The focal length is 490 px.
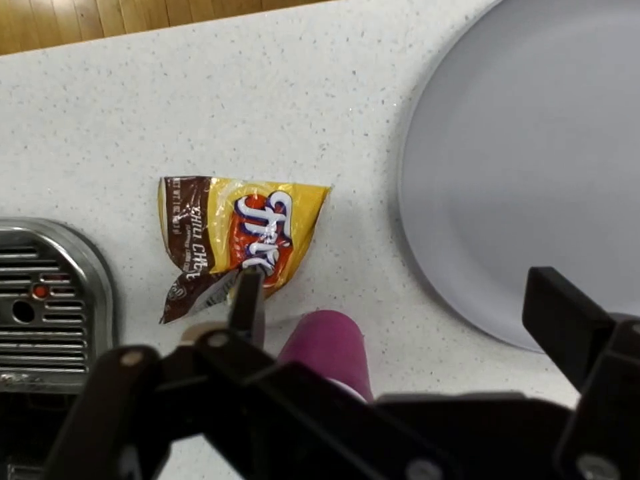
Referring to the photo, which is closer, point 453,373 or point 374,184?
point 374,184

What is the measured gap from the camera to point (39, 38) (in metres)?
1.242

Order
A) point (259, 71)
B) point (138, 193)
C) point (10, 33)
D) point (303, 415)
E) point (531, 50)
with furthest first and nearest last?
point (10, 33) > point (138, 193) > point (259, 71) > point (531, 50) > point (303, 415)

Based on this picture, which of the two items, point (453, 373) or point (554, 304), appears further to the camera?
point (453, 373)

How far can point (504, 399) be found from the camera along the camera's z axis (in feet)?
0.319

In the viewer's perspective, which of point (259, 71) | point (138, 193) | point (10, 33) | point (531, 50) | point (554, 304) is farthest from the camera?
point (10, 33)

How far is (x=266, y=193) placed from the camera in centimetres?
35.4

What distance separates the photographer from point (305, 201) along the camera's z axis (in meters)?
0.350

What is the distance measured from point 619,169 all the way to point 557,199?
0.136 feet

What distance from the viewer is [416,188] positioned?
347 mm

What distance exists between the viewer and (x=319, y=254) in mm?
374

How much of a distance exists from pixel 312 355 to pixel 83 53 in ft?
0.910

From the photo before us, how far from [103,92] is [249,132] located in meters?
0.115

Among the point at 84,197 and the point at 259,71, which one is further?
the point at 84,197

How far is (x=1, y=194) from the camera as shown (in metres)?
0.392

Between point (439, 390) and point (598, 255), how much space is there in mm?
154

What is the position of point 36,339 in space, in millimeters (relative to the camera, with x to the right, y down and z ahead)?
(-219, 77, 370)

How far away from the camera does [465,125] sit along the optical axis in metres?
0.335

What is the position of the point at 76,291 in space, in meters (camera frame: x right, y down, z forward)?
(-0.182, 0.038, 0.359)

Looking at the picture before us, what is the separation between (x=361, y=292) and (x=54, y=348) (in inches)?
9.53

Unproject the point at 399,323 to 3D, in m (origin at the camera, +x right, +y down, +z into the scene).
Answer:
(0.061, 0.064, 0.381)

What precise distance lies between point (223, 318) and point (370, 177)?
166 millimetres

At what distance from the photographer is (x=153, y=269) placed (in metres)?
0.395
